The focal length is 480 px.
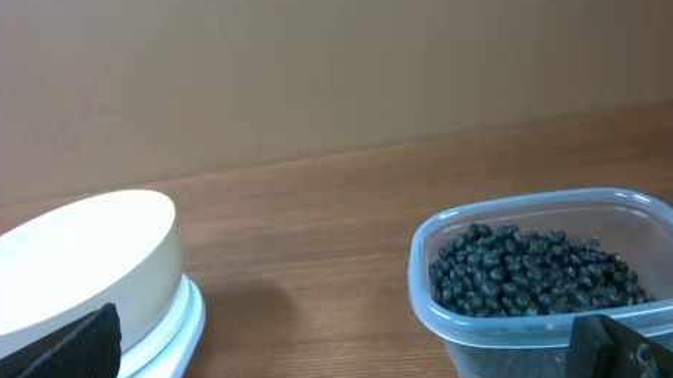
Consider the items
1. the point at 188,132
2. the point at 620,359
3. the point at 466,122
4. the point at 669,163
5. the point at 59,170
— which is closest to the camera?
the point at 620,359

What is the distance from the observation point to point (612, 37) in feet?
1.745

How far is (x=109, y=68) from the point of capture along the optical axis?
0.629 meters

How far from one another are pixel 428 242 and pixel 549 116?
37.1 centimetres

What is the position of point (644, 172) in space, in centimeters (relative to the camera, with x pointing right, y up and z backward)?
(29.3, 1.6, -44.0)

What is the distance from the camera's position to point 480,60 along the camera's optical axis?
0.565 metres

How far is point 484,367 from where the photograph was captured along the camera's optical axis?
0.266 m

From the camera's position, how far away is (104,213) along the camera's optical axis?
415 mm

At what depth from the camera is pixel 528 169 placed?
0.494m

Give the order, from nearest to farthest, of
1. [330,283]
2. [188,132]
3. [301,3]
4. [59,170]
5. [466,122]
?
1. [330,283]
2. [301,3]
3. [466,122]
4. [188,132]
5. [59,170]

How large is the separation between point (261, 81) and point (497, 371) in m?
0.461

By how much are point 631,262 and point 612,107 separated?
345 millimetres

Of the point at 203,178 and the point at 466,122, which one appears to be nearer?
the point at 466,122

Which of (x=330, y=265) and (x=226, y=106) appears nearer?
(x=330, y=265)

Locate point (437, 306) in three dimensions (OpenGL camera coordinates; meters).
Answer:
(0.053, -0.062, -0.252)

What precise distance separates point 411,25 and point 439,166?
171 millimetres

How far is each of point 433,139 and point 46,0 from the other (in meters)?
0.522

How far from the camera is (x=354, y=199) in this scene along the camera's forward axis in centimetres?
52.2

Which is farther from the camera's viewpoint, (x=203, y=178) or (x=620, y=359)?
(x=203, y=178)

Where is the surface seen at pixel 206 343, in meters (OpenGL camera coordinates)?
(-0.101, -0.120, -0.379)

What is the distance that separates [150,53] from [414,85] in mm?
343

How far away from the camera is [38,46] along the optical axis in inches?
24.64

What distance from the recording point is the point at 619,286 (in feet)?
0.910
